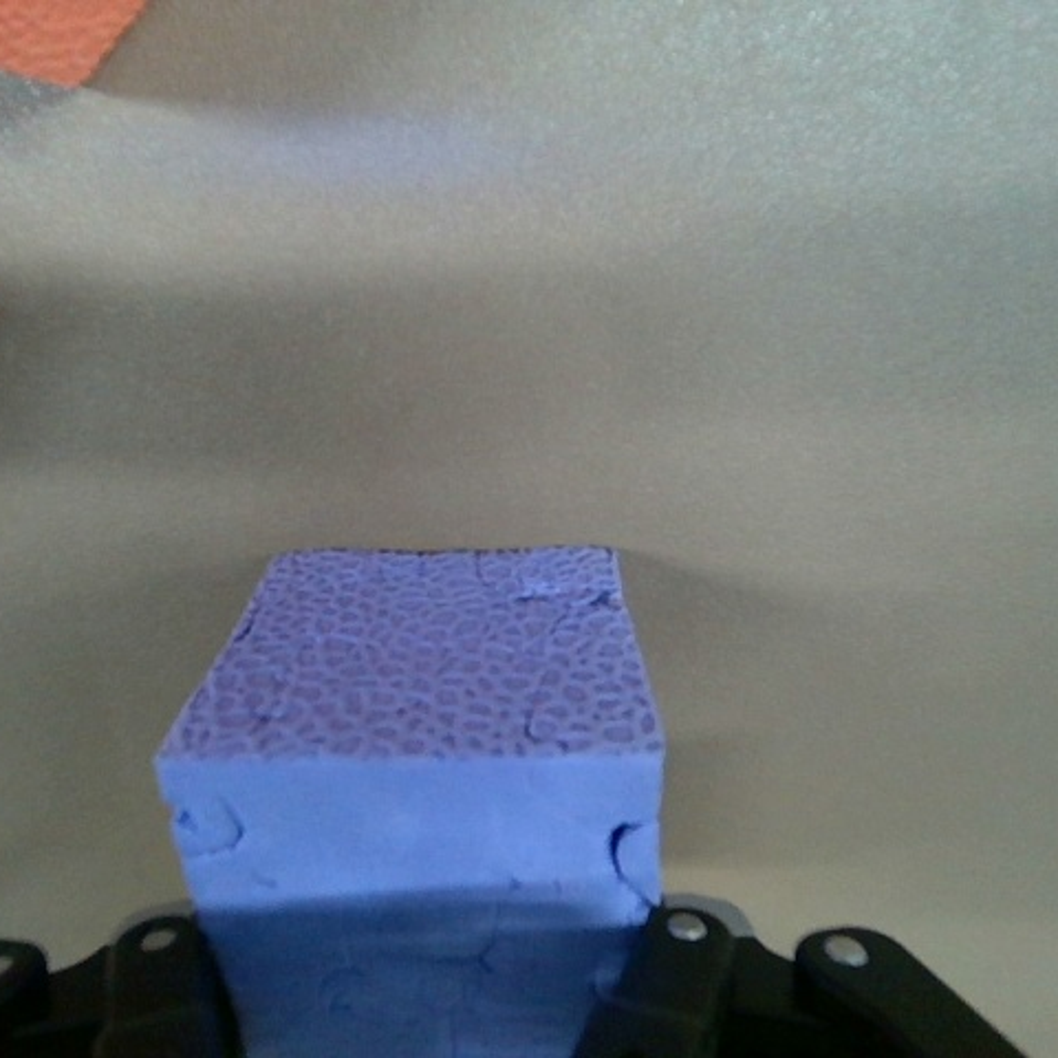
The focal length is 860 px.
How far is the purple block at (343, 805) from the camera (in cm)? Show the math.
Real size ≈ 5.9 cm
Endpoints: (173, 808), (658, 800)
Size in the image = √((658 − 173)² + (808 − 800)²) = 485 px
Distance from the camera = focal length × real size ÷ size in the image = 860 × 5.9 ÷ 485 = 10.5 cm
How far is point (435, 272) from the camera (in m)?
0.134
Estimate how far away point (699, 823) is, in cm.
17.3
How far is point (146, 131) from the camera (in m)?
0.127
